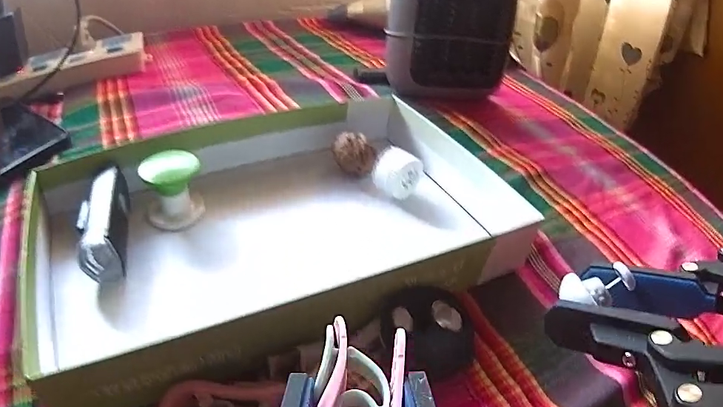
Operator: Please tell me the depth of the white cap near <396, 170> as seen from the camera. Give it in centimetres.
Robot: 25.5 centimetres
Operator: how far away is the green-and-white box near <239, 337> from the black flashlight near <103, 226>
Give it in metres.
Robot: 0.092 metres
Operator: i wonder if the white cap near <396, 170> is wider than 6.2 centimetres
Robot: no
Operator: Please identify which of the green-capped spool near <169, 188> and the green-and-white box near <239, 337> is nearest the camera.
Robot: the green-and-white box
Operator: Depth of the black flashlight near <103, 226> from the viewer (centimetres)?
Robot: 18.9 centimetres
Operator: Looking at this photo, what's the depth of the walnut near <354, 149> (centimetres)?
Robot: 26.9 centimetres
